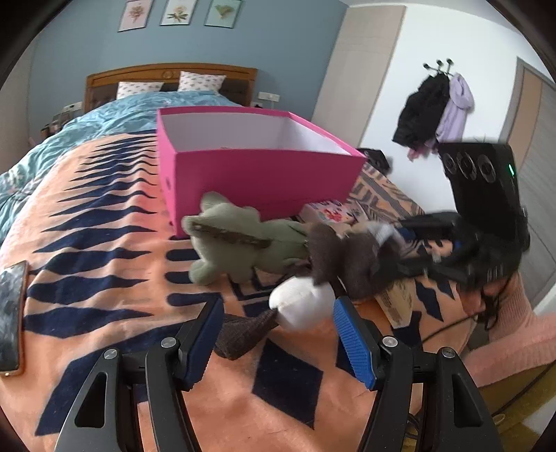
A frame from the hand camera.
Input: From the camera's point of view, is the green plush toy at (x=240, y=243) more than 30 cm away?
Output: nope
Input: From the camera's point of view, is the open pink box at (x=257, y=174) more than 40 cm away?
Output: nope
Input: From the camera's point of view, is the spot at pixel (x=336, y=177) more than 60 cm away?
Output: nope
Input: From the camera's point of view, is the spot at pixel (x=346, y=361) more than 29 cm away?
Output: nope
Input: From the camera's point of view, is the spot at pixel (x=210, y=107) more than 23 cm away?
Output: yep
Input: From the camera's point of view, is the spot at pixel (x=325, y=85) more than 100 cm away?
Output: yep
Input: How far is the spot at pixel (x=294, y=348) from where the picture was taken? Answer in centimetres. No need to be exact. Number only.
Output: 17
Input: Find the distance between the open pink box at (x=257, y=174) and the green plush toy at (x=240, y=243). Answer in centimetres. No need to be exact. Number only.
Output: 9
